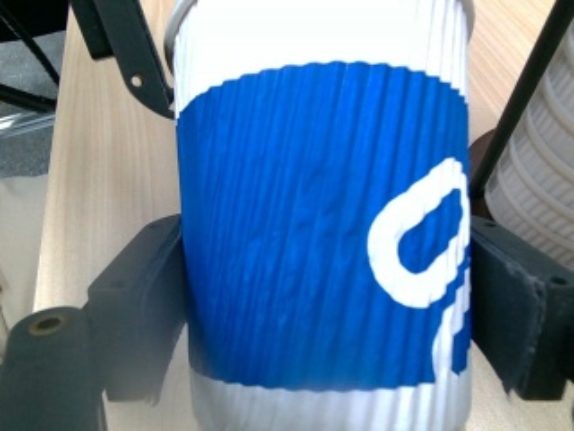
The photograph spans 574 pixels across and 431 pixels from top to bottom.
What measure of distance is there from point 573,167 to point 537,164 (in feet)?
0.045

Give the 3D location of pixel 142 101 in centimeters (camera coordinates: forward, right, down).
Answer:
(8.9, -3.3, -2.6)

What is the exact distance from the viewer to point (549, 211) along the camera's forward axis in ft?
0.477

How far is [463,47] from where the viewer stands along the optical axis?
0.221ft

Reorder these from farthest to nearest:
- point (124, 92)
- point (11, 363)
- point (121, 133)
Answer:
point (124, 92), point (121, 133), point (11, 363)

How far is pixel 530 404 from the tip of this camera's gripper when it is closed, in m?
0.109

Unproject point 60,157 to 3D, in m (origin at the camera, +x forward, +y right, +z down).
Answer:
(0.238, -0.141, -0.036)

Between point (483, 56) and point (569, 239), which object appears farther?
point (483, 56)

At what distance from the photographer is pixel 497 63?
24.9cm

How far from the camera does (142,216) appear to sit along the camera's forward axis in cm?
20.8

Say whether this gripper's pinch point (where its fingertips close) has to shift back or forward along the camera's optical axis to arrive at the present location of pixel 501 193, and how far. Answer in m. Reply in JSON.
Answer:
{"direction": "forward", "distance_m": 0.054}

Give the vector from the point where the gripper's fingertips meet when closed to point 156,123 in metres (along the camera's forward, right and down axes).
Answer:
(0.134, -0.090, -0.067)

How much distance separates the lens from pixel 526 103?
0.450ft

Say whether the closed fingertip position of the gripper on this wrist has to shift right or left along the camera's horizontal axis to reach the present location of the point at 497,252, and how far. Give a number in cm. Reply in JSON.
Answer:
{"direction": "right", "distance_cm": 3.1}

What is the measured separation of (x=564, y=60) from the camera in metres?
0.124

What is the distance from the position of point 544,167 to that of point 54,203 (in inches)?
9.38

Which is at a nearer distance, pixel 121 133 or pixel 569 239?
pixel 569 239

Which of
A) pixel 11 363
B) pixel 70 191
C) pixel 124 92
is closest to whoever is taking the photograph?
pixel 11 363

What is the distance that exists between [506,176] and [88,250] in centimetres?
20.0

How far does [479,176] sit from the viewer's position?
17.2cm

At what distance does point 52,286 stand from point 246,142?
177mm

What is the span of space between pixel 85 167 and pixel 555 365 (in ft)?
0.791

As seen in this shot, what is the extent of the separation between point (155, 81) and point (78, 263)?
0.143m

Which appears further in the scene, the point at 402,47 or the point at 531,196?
the point at 531,196

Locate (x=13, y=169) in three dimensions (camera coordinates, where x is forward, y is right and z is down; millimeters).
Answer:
(1127, -806, -135)

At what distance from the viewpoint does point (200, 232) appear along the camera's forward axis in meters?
0.066

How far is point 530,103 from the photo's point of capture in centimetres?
14.0
